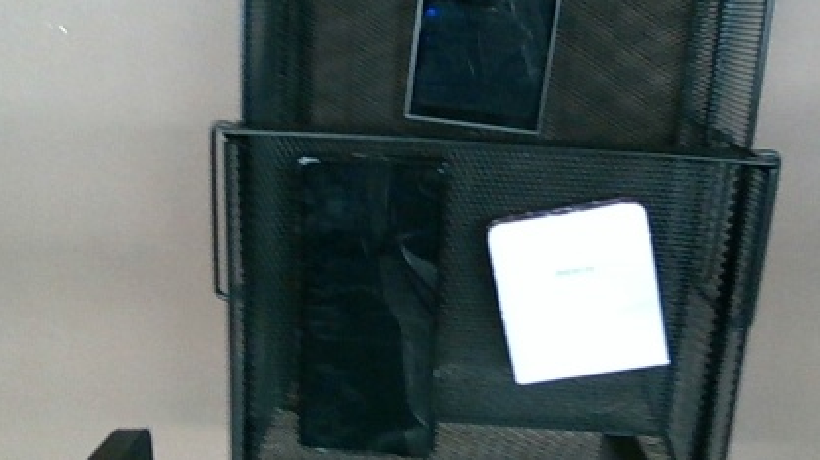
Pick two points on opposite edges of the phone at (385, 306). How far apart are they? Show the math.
Actual size: about 7.0 cm
Edges: (301, 306), (435, 306)
Apparent size = 435 - 301 = 134 px
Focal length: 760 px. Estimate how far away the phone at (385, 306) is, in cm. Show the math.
Distance from the camera = focal length * actual size / apparent size = 760 * 7.0 / 134 = 39.7 cm
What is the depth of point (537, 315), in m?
0.369
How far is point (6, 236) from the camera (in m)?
0.521
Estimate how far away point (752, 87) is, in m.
0.356
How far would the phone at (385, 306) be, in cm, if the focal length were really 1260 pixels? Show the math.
Distance from the camera = focal length * actual size / apparent size = 1260 * 7.0 / 134 = 65.8 cm
